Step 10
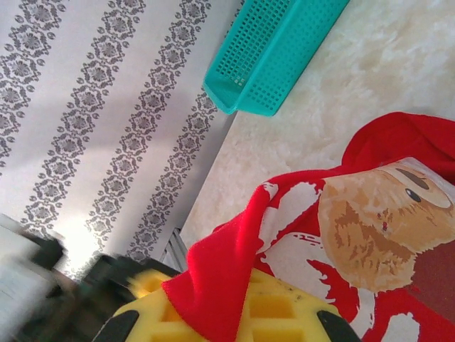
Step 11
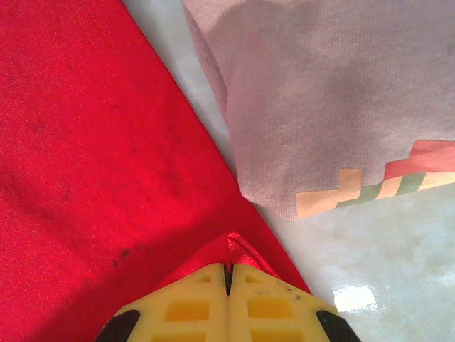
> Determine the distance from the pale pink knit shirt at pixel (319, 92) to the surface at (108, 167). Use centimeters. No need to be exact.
10
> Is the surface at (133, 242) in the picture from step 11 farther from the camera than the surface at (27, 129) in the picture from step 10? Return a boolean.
false
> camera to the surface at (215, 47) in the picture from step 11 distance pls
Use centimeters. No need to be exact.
9
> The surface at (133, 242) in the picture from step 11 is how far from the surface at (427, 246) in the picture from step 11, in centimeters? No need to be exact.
13
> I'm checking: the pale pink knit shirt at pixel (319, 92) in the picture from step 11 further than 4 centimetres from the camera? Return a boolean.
true
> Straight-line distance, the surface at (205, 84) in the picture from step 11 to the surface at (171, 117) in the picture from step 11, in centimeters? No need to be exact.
2
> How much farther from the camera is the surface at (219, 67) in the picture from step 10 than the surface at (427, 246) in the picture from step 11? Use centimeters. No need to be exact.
60
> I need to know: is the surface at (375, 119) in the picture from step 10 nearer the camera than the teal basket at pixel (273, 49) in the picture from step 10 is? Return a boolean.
true
